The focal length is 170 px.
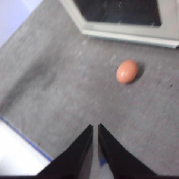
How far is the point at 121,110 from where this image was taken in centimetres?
36.2

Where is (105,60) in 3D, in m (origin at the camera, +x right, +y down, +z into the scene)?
(0.043, -0.081, 0.463)

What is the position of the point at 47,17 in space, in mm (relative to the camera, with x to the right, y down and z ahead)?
(-185, -319, 754)

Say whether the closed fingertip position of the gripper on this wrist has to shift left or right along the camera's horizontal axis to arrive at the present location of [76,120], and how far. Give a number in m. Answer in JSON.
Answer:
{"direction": "left", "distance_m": 0.034}

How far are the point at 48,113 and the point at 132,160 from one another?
399 mm

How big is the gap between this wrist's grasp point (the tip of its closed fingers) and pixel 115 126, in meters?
0.23

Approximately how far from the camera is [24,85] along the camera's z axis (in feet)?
1.85

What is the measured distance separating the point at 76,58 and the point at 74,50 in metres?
0.04

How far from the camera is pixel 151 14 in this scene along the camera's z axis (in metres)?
0.33

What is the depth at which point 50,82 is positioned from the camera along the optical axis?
515 millimetres

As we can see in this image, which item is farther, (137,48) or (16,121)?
(16,121)

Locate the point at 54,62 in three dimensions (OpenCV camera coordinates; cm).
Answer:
(-11.5, -8.8, 56.0)

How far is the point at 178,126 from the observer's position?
11.60 inches

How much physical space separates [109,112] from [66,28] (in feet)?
1.34

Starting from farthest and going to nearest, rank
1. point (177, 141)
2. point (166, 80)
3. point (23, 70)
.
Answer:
point (23, 70)
point (166, 80)
point (177, 141)

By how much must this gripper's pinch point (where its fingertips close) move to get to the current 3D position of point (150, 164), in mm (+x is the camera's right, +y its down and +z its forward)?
(99, 98, 162)

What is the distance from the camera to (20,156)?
41.5 centimetres

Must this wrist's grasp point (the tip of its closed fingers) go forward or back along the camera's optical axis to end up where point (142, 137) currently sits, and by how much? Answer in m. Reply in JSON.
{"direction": "forward", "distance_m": 0.190}

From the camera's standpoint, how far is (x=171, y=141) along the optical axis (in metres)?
0.29

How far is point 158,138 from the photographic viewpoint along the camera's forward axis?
0.30 metres

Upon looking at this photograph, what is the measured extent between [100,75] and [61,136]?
0.594 ft

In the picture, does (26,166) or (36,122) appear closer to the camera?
(26,166)

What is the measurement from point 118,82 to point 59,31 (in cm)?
36.9

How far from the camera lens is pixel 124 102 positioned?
1.210 feet

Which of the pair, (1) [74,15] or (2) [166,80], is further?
(1) [74,15]

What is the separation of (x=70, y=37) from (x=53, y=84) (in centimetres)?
19.1

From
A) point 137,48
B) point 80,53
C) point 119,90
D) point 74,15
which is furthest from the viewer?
point 80,53
